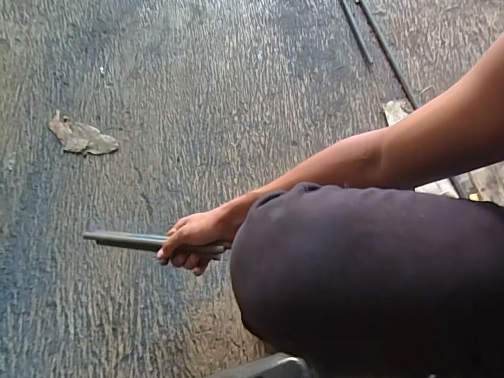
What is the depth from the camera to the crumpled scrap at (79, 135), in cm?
73.0
